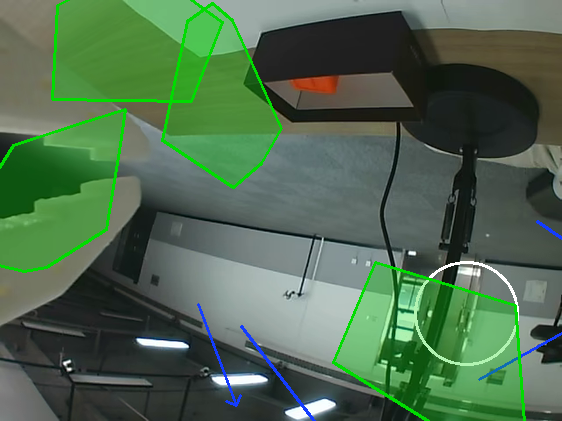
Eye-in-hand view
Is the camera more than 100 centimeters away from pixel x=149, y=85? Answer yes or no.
No
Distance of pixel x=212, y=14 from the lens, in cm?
37.6 centimeters
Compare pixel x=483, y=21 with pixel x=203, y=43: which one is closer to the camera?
Pixel x=483, y=21
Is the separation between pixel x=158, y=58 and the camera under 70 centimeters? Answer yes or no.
Yes
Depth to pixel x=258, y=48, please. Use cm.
37.9 centimeters
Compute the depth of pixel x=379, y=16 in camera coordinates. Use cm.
30.0 centimeters
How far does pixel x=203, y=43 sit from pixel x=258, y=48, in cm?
9.5 centimeters
